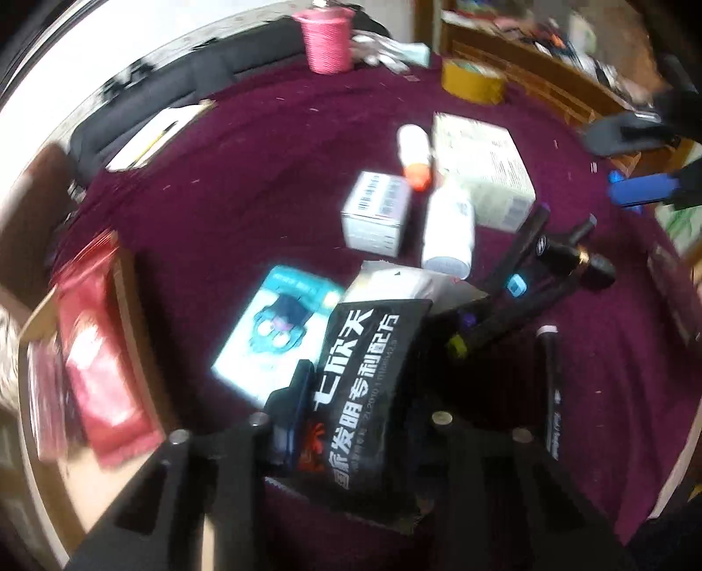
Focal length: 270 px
Prompt: Answer this for the image: the black packet near (368,395) closer to the camera than the small barcoded box near (377,215)? (yes/no)
Response: yes

Prompt: What's the camera's distance to the spot at pixel (536,193)? Report lengths in millimetres.
Response: 208mm

Prompt: Given the teal card near (276,330) and the spot at pixel (169,243), return the one closer to the camera.
Response: the teal card near (276,330)

Prompt: Which sits in front relative to the camera, the white pouch near (395,281) or the pale larger box near (482,171)?
Response: the white pouch

Prompt: How far is the spot at pixel (221,175) from me, looking through this camera? Report lengths in millimetres.
Response: 247mm

Prompt: Where along the depth axis is the spot at pixel (455,250), counting from the camera? Report lengths in millimetres.
Response: 150mm

Prompt: I want to know how far the spot at pixel (150,138) is from the camera. Report lengths in millimetres.
Response: 334mm

